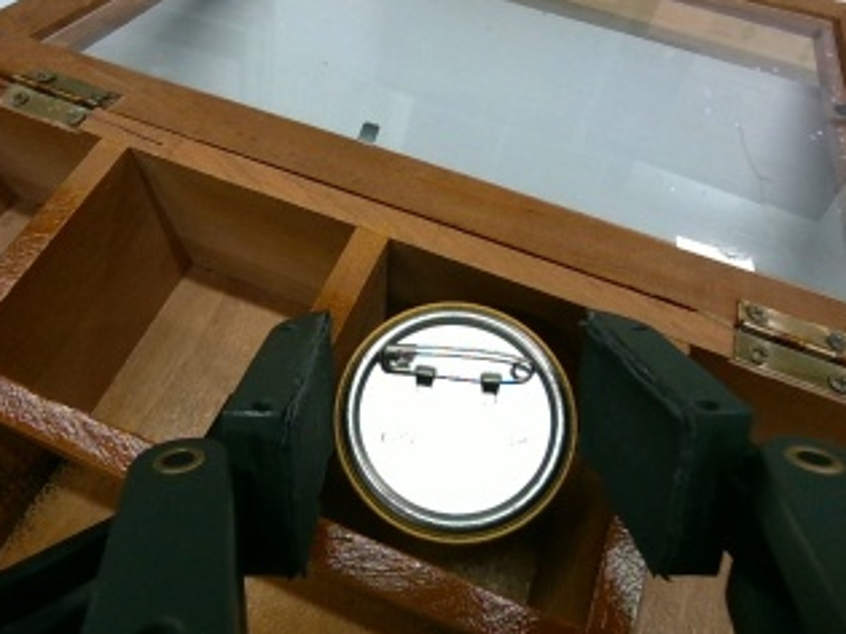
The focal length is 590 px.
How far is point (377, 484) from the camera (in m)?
0.087
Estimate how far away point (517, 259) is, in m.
0.123
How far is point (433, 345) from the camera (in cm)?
9.6
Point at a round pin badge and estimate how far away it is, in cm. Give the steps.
Location: (455, 423)
Edges: (456, 304), (456, 544)
Apparent span = 544 − 304 = 240 px
Physical span ≈ 3.8 cm
Distance = focal length × physical span / apparent span = 590 × 3.8 / 240 = 9.3 cm
